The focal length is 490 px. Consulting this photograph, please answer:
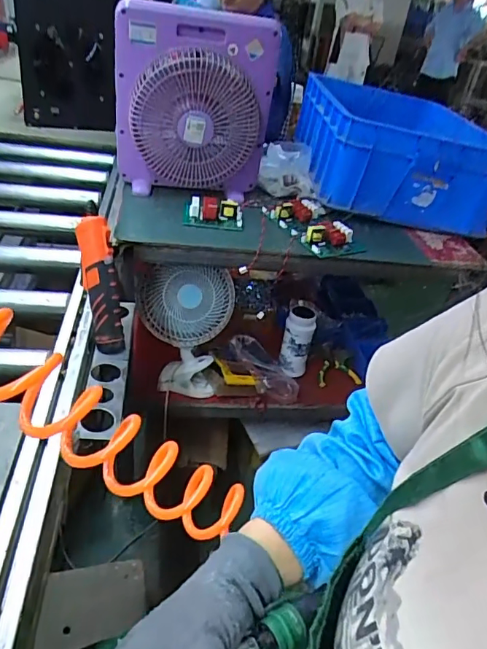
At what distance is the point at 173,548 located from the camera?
43.34 inches

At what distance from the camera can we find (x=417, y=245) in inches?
40.91

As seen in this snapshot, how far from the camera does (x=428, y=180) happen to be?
101.9cm

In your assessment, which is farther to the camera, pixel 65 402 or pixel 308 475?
pixel 65 402

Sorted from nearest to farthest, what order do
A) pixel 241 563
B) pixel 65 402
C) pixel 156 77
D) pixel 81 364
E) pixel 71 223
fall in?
pixel 241 563 → pixel 65 402 → pixel 81 364 → pixel 156 77 → pixel 71 223

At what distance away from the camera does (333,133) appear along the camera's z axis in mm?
1054

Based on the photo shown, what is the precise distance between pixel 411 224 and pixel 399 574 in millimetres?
944

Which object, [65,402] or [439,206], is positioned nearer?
[65,402]

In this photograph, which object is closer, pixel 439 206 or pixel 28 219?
pixel 28 219

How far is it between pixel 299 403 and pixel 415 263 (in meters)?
0.41

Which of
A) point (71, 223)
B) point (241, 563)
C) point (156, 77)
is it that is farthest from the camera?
point (71, 223)

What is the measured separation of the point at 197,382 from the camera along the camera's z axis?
3.744ft

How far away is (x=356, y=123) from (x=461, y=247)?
0.35 m

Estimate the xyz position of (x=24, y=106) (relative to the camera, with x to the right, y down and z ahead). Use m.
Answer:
(-0.565, -0.563, 1.259)

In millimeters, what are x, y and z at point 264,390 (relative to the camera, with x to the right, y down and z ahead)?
(48, 153, 1135)

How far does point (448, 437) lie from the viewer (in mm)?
244

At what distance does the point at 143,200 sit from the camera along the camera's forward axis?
0.99 m

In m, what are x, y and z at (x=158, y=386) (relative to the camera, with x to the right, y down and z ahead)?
(-0.196, 0.144, 1.129)

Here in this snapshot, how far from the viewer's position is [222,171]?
979mm

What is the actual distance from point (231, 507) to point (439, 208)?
85.0 cm

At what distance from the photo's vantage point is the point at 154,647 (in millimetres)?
293

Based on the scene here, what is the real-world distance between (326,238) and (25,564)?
73.3 cm

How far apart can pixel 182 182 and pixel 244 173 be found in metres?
0.13
